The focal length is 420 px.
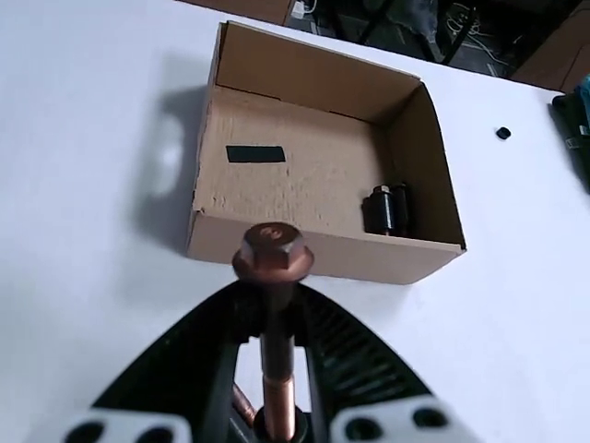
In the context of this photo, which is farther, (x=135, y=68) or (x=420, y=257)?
(x=135, y=68)

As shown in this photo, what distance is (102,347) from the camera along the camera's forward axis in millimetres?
255

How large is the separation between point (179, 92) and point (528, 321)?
0.380m

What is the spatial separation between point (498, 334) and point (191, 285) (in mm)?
258

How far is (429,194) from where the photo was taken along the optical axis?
0.363 metres

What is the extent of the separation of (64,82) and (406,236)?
32.2cm

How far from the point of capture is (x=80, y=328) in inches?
10.11

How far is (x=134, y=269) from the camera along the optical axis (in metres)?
0.286

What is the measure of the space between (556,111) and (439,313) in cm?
43.2

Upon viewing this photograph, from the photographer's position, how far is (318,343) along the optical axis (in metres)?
0.097

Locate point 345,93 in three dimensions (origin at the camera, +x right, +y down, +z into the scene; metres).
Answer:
(0.049, -0.126, 0.413)

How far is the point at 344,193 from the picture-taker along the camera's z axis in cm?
38.5

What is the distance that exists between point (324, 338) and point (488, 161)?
1.480 feet

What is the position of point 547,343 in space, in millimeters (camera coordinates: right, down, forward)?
(221, 107, 366)

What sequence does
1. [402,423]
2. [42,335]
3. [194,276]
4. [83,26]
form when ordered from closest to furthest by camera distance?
[402,423] < [42,335] < [194,276] < [83,26]

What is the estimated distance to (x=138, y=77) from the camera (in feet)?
1.265

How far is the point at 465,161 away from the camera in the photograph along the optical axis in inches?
18.44

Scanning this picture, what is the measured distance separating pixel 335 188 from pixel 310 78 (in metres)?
0.109

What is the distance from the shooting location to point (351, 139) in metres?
0.427

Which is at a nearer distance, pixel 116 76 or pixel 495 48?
pixel 116 76

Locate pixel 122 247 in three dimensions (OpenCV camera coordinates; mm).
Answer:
(-121, 19, 292)

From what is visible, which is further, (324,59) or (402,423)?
(324,59)

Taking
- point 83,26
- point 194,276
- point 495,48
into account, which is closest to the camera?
point 194,276
